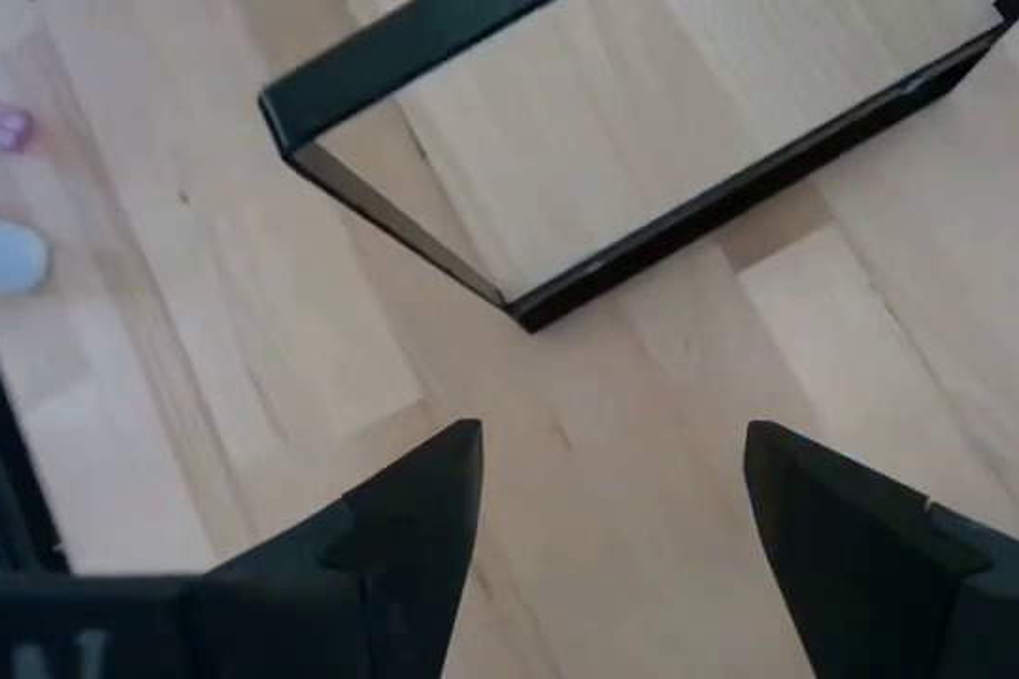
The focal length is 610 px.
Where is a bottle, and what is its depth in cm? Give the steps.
Location: (4, 246)
Edges: (6, 223), (6, 291)
Span in the image = 291 - 223 = 68 px
Actual span ~ 3.1 cm
Depth = focal length * actual span / span in the image = 610 * 3.1 / 68 = 27.8 cm
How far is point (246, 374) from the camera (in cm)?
28.1
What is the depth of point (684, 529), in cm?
24.5
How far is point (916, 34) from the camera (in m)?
0.205
